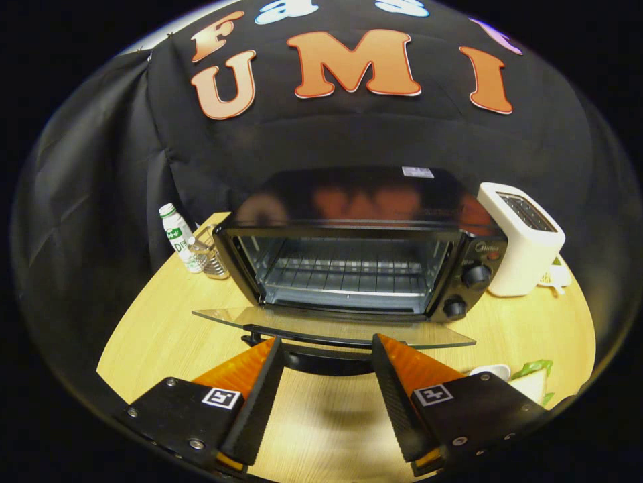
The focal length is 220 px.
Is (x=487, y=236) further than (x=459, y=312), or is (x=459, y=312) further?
(x=459, y=312)

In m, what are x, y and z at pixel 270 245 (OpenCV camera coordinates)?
(-0.074, 0.007, 0.312)

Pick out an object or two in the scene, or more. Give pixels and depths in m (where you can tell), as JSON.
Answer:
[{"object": "wire rack", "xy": [351, 275]}, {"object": "white plate", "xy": [492, 370]}, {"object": "wooden table", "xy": [171, 322], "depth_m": 0.327}, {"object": "green cap", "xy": [167, 210], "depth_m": 0.358}, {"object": "white pop-up toaster", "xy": [522, 238]}, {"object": "clear glass holder", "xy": [209, 258]}]

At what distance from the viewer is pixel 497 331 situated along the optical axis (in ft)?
0.748

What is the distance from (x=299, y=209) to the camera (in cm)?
22.7

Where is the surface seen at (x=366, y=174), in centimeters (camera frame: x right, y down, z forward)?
(6.2, -10.9, 29.2)

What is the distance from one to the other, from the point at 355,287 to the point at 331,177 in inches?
7.01

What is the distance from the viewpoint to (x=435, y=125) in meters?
0.453

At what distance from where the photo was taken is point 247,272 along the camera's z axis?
26.7cm

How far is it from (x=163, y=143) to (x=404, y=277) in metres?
1.089

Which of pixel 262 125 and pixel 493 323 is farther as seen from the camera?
pixel 262 125

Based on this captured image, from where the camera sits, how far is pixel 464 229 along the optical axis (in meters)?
0.163

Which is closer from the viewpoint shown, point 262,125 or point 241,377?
point 241,377

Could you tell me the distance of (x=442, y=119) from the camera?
43.3 cm

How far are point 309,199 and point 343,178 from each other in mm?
74

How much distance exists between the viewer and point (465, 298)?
0.202m

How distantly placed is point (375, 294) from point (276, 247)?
0.166 meters

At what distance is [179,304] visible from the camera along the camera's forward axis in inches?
14.43
